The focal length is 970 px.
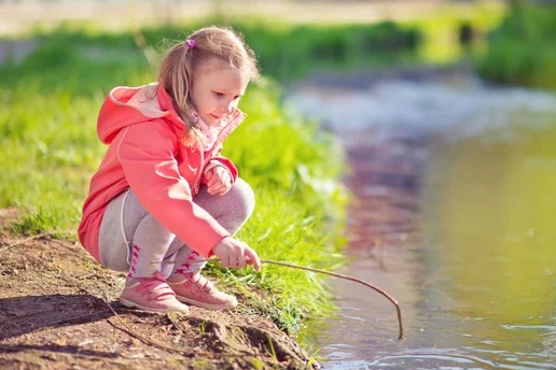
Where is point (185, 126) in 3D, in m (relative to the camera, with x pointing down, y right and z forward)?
(-0.17, -0.27, 2.87)

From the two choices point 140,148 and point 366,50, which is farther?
point 366,50

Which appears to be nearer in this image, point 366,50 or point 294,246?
point 294,246

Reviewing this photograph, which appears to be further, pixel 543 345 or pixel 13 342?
pixel 543 345

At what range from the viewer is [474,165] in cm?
723

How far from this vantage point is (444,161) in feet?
24.6

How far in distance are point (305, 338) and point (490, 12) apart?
735 inches

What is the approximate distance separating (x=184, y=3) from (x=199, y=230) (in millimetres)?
17006

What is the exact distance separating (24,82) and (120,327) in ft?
16.5

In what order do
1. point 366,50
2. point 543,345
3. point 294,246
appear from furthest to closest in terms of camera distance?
point 366,50
point 294,246
point 543,345

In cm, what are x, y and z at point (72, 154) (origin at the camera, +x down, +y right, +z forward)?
(-17, -114, 540)

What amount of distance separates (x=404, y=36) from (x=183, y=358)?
48.9 ft

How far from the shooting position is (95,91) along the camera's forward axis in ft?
23.3

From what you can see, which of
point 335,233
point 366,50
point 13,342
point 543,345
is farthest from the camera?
point 366,50

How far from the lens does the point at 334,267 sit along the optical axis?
14.2 feet

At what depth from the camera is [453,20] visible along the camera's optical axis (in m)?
19.2

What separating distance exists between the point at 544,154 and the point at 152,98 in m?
5.22

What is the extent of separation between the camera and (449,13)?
20.8m

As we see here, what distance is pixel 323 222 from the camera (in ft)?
17.5

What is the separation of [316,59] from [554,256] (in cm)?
1047

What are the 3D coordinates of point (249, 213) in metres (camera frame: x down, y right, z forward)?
(0.09, -0.09, 3.14)

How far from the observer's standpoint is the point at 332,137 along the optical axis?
668cm

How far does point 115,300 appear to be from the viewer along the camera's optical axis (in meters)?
3.19
